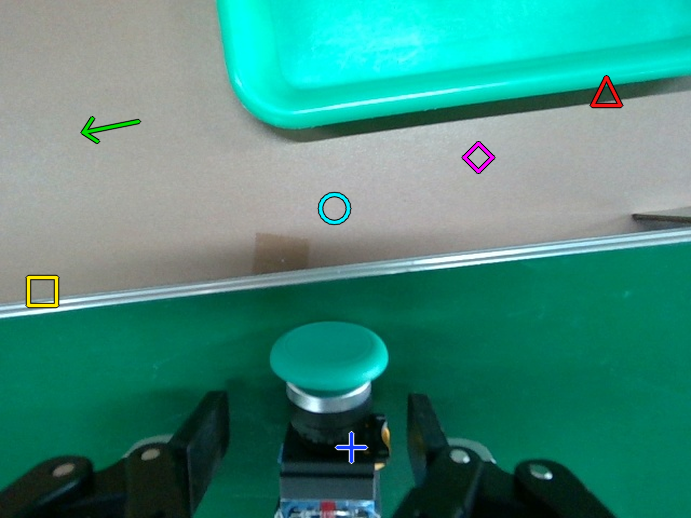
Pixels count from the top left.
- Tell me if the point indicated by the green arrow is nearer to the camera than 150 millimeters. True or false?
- False
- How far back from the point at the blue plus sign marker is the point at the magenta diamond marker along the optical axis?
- Approximately 84 millimeters.
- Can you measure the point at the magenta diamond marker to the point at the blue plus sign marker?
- Roughly 155 millimeters.
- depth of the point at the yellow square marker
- 233 millimeters, roughly.
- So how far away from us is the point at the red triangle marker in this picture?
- Approximately 208 millimeters.
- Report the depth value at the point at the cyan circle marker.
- That's 221 millimeters.
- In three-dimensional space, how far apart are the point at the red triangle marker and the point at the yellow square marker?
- They're about 320 millimeters apart.
